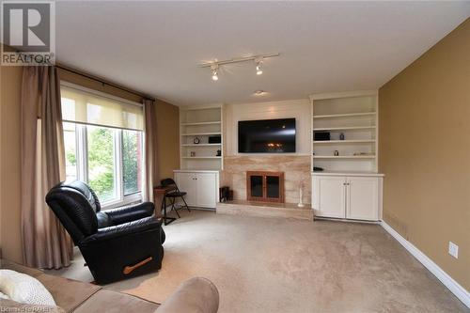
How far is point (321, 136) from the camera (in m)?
4.24
